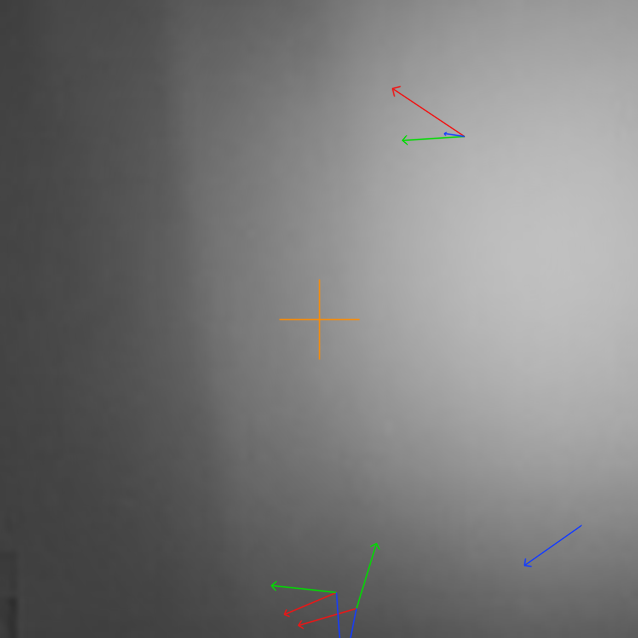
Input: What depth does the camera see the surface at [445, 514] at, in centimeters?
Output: 12.7
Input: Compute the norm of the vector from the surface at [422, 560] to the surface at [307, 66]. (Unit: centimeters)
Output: 4.3
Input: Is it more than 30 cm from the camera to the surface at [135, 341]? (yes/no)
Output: No
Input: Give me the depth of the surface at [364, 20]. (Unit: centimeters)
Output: 10.9
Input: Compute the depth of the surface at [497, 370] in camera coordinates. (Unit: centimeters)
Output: 12.2
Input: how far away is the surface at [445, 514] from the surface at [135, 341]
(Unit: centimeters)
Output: 4.4
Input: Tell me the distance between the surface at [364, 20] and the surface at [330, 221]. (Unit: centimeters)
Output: 1.5
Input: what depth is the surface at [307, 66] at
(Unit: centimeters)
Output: 11.0
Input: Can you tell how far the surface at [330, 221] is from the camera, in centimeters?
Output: 11.5
